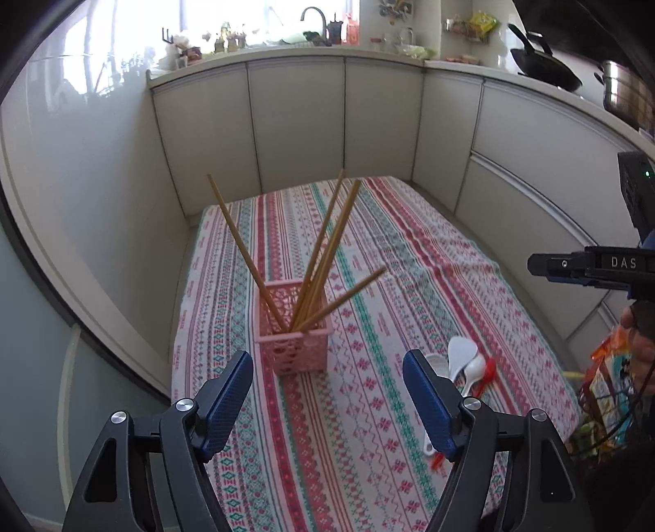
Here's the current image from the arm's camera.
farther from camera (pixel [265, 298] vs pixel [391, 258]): pixel [391, 258]
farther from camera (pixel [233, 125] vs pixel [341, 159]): pixel [341, 159]
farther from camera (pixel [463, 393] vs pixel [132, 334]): pixel [132, 334]
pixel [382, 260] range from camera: 47 centimeters
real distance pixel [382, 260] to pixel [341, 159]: 84 centimeters
